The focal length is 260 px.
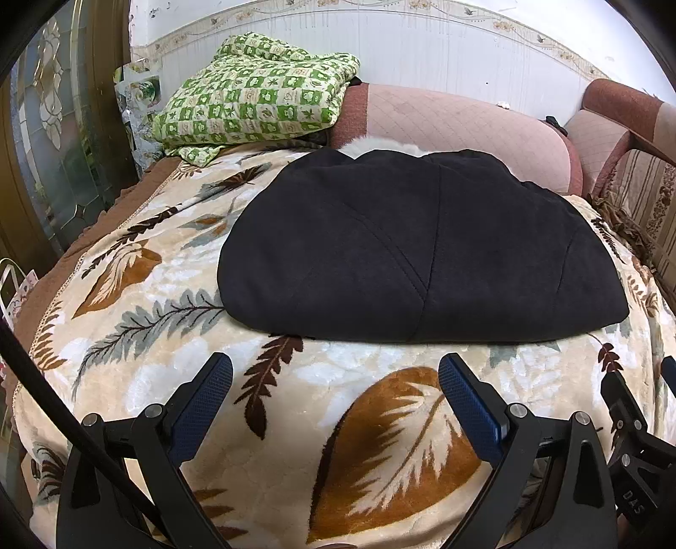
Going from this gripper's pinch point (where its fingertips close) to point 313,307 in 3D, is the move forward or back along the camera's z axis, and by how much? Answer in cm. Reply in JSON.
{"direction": "forward", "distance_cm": 5.9}

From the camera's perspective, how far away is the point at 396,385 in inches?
7.14

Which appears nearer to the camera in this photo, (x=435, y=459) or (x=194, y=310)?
(x=435, y=459)

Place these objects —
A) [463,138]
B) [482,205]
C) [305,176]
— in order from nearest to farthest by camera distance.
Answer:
[482,205] → [305,176] → [463,138]

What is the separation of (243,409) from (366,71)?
914 millimetres

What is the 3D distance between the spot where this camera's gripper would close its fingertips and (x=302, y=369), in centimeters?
7.1

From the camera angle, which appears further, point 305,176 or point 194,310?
point 305,176

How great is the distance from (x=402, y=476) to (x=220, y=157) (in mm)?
688

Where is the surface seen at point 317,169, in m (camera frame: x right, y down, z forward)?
(-0.020, -0.119, 0.258)

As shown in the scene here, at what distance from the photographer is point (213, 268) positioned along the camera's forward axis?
0.854 ft

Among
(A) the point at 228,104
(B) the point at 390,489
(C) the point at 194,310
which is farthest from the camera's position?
(A) the point at 228,104

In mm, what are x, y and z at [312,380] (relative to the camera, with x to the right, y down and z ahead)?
(-18, 73, 182)

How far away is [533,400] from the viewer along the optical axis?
15.7cm

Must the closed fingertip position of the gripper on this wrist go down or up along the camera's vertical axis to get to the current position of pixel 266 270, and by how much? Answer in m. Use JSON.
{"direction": "up", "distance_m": 0.043}

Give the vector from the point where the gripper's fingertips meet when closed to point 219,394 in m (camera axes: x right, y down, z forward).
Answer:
(-0.049, 0.012, -0.037)

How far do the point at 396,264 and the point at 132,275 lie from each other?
0.954 feet

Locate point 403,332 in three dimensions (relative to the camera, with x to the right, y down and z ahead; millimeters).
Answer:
(51, 38, 191)

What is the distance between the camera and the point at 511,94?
57.2cm

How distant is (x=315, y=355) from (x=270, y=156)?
1.613ft

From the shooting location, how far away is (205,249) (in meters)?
0.294

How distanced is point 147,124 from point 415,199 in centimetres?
98.5

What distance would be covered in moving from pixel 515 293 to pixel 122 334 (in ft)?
1.176

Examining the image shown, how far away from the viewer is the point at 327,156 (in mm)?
293

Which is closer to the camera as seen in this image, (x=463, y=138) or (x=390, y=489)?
(x=390, y=489)

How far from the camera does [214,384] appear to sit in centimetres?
9.2

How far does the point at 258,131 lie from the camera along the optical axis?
0.499 metres

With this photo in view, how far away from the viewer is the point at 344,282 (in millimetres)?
186
